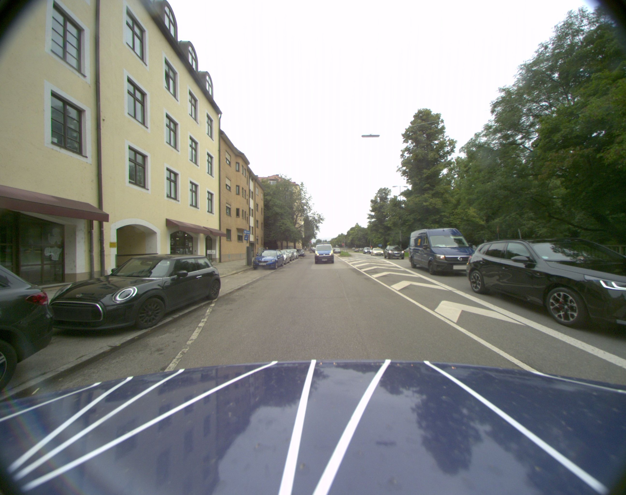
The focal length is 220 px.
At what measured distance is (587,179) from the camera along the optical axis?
11.2 meters

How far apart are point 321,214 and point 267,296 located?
4449 centimetres

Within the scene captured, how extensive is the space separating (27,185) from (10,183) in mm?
378

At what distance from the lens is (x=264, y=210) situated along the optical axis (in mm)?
41982

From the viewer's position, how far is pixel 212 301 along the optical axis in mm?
6765

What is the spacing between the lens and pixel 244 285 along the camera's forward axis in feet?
33.5

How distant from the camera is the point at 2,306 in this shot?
8.07ft

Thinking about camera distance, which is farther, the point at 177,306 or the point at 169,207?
the point at 169,207

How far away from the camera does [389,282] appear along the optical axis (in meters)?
9.89

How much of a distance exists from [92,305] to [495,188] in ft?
62.0

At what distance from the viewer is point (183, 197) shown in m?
15.3

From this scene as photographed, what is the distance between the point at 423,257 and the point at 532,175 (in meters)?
11.5

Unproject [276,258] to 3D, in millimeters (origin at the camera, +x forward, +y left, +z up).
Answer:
(16847, 2916, -653)

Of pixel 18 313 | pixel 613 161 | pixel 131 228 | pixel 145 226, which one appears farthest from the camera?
pixel 131 228

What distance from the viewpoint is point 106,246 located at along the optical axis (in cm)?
953

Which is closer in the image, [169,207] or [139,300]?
[139,300]

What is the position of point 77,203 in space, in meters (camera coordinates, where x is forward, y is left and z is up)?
(8.35, 9.00, 1.77)

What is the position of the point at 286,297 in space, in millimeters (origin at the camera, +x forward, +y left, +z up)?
(7633, 980, -1637)

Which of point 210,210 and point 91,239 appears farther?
point 210,210

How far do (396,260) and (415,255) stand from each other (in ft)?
31.4

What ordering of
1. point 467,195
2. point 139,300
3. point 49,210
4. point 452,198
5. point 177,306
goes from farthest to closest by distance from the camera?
point 452,198
point 467,195
point 49,210
point 177,306
point 139,300

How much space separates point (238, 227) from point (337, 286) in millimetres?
20131

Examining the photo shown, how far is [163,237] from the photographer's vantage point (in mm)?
13223
